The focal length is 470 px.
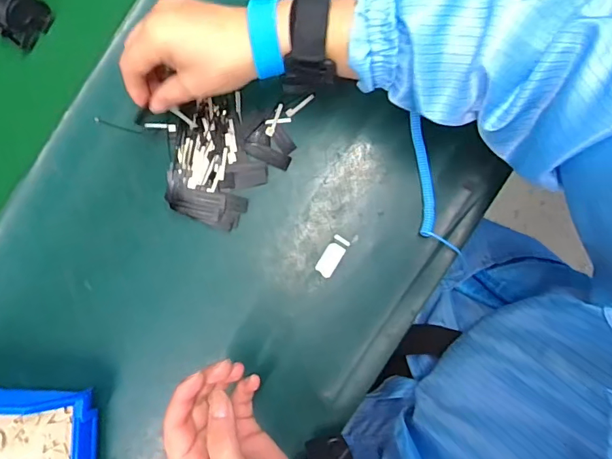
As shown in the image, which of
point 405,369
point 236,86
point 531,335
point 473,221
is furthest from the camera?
point 405,369

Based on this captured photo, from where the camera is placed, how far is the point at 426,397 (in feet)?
1.138

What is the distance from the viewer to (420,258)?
399 mm

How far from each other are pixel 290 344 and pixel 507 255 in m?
0.236

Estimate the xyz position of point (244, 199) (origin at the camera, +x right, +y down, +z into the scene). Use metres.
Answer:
(-0.054, -0.026, 0.412)

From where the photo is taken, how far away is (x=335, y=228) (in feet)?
1.337

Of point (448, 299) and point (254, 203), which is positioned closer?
point (254, 203)

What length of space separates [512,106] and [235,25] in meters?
0.183

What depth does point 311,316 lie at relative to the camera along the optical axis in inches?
16.00

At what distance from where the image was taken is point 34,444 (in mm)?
401

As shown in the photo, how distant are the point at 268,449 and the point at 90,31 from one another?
15.98 inches

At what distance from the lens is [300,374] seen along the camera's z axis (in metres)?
0.404

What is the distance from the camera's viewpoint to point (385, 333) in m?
0.399

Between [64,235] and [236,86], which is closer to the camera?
[236,86]

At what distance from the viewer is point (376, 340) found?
39.9 centimetres

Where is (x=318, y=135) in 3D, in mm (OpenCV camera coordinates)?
(11, -83, 412)

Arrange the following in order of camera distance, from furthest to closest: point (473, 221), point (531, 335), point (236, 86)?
point (473, 221)
point (236, 86)
point (531, 335)

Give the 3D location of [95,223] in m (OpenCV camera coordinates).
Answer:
(-0.191, -0.006, 0.418)

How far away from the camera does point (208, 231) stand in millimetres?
409

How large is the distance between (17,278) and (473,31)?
41.1 cm

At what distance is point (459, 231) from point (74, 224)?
0.339 metres

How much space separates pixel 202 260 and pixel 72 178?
0.138 metres

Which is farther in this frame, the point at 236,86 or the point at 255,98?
the point at 255,98
